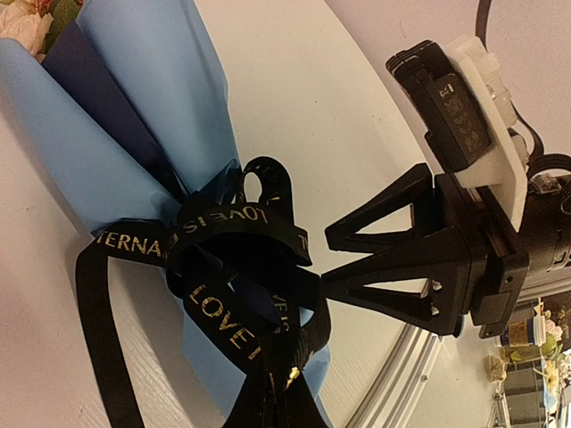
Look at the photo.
further back: the paper seen at (134, 98) or the spot at pixel (476, 168) ... paper seen at (134, 98)
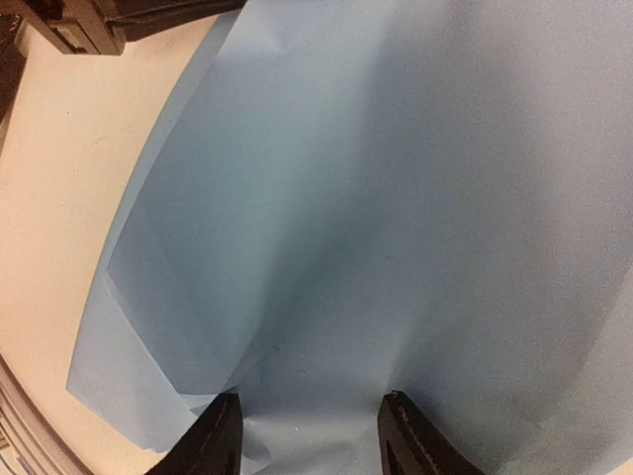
further back: the spot at pixel (132, 157) or the paper seen at (396, 178) ... spot at pixel (132, 157)
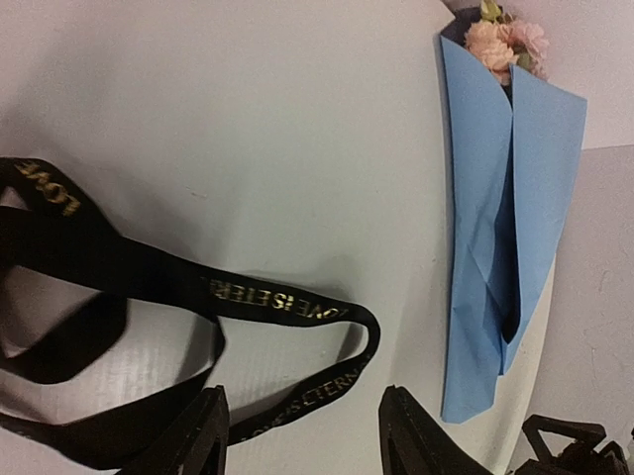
further back: the flowers seen at (500, 42) or the table seen at (249, 119) ... flowers
